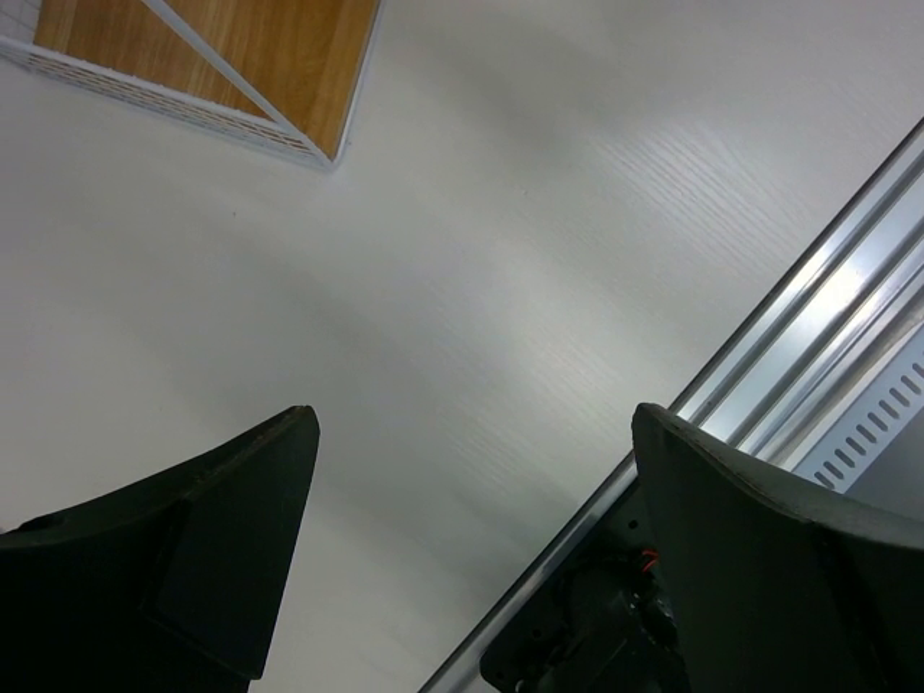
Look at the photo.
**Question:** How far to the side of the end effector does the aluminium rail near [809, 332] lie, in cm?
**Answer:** I need to move sideways to line up with the aluminium rail near [809, 332], and the move is 22.5 cm right.

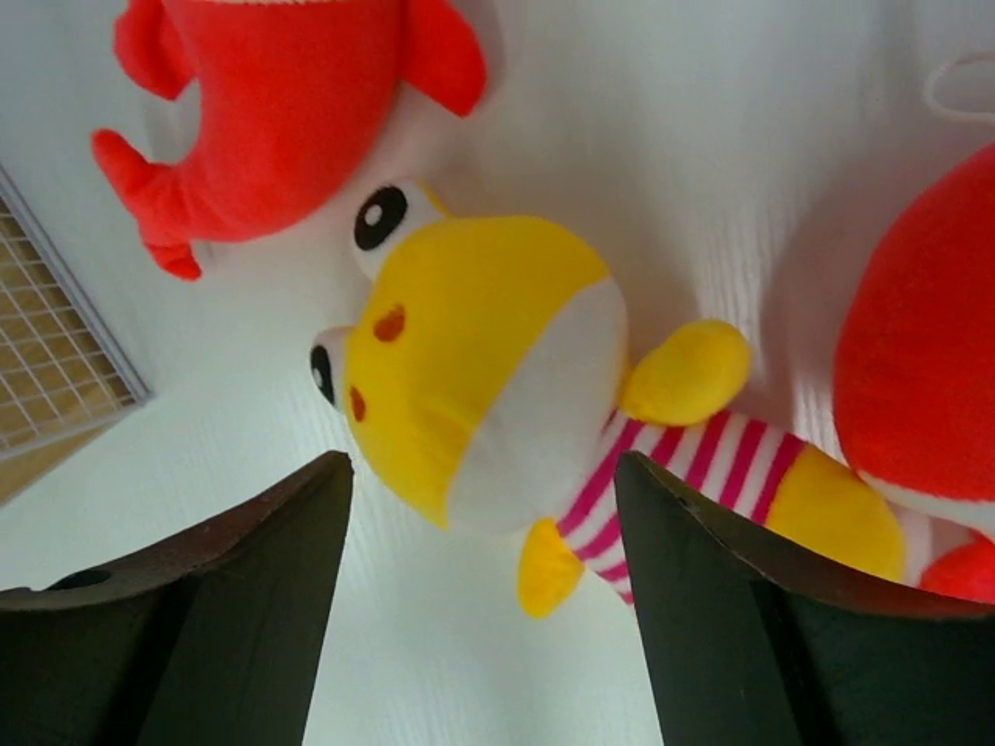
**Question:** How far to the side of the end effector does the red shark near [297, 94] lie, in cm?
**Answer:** I need to move sideways to line up with the red shark near [297, 94], and the move is 6.0 cm left.

